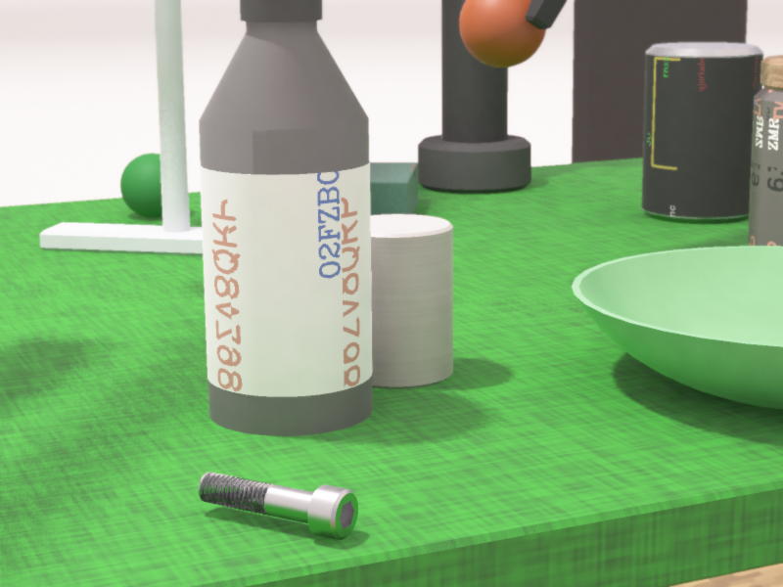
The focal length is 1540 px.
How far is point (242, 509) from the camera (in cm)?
48.1
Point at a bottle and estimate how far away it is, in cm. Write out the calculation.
Location: (286, 232)
Opposite edges: (202, 219), (370, 216)
Size in pixels = √((370 − 202)² + (219 − 216)²) = 168 px
True size ≈ 6.2 cm
Depth = focal length × true size / size in pixels = 1540 × 6.2 / 168 = 56.8 cm
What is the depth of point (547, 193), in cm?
110.4
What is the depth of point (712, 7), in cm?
279.0
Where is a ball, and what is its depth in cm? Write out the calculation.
Location: (143, 185)
Opposite edges: (139, 156), (141, 216)
Size in pixels = √((141 − 139)² + (216 − 156)²) = 60 px
True size ≈ 3.9 cm
Depth = focal length × true size / size in pixels = 1540 × 3.9 / 60 = 100.1 cm
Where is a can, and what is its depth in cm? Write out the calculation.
Location: (699, 131)
Opposite edges: (699, 223), (704, 43)
Size in pixels = √((704 − 699)² + (223 − 43)²) = 180 px
True size ≈ 11.4 cm
Depth = focal length × true size / size in pixels = 1540 × 11.4 / 180 = 97.5 cm
